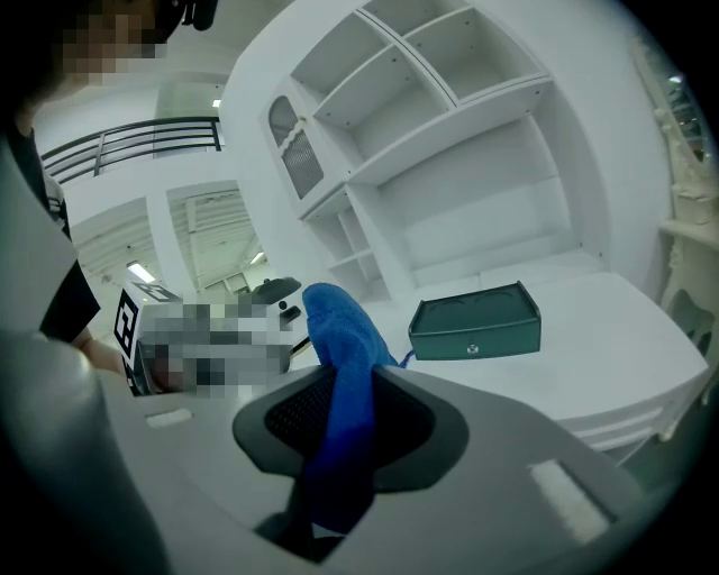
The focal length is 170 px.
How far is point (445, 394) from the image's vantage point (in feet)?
0.187

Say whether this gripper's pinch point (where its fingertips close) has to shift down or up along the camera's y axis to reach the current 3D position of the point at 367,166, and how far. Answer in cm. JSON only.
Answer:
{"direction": "up", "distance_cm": 42.3}

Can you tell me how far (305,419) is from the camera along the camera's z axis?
0.070 metres

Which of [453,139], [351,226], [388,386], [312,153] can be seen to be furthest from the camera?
[351,226]

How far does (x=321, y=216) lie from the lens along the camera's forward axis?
30.58 inches

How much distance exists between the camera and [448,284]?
0.652 meters

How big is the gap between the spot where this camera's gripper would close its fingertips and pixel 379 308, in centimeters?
64.3

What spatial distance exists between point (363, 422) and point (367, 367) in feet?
0.111

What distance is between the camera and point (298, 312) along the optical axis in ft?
3.354

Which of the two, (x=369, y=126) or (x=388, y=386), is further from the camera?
(x=369, y=126)

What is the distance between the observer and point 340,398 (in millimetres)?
87

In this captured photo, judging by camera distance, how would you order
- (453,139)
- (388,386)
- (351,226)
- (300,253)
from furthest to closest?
(300,253) → (351,226) → (453,139) → (388,386)

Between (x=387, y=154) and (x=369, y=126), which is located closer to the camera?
(x=387, y=154)

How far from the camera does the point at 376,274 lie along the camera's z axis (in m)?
0.929

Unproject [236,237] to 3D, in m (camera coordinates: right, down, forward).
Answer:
(-2.843, -1.081, 3.442)

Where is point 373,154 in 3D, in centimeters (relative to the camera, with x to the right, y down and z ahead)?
(7.3, -58.1, 65.5)

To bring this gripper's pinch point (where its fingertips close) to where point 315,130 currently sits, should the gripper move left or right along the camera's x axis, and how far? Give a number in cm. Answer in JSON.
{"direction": "left", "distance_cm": 14.8}

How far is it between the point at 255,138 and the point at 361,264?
1.464 metres

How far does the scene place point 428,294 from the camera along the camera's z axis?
0.651 metres

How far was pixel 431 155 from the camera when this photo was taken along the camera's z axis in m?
0.542

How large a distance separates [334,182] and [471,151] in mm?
526

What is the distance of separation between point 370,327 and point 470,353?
10.70 inches

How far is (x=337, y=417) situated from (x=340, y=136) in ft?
2.846

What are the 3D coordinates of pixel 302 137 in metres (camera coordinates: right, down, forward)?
(-0.214, -0.575, 0.530)

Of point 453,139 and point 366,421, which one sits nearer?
point 366,421

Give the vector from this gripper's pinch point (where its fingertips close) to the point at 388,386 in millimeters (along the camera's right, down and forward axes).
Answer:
(23, -1, -29)

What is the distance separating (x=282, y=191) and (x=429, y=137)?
1.100 metres
